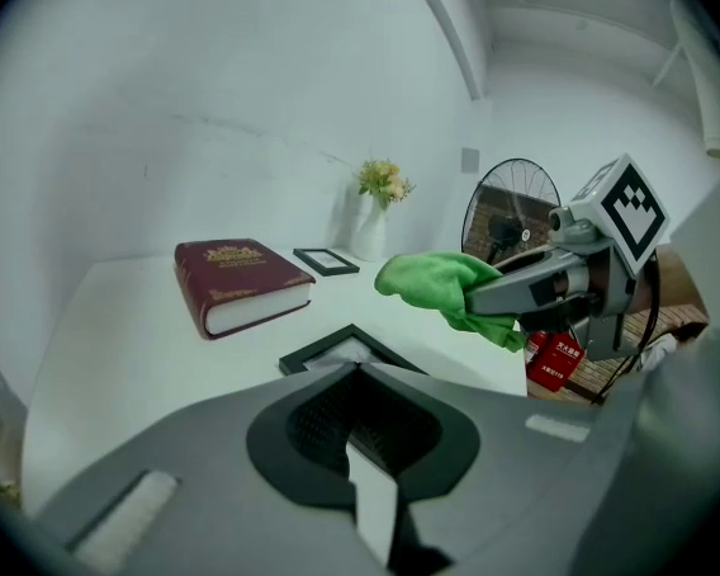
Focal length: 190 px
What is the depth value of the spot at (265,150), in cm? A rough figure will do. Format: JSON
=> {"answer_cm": 35}
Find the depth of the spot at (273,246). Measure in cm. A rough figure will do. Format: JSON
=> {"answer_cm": 48}
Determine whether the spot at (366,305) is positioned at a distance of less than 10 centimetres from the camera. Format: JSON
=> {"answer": false}
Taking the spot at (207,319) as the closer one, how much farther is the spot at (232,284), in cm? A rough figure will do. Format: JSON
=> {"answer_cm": 4}
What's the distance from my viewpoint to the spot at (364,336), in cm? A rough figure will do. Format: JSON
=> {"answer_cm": 24}
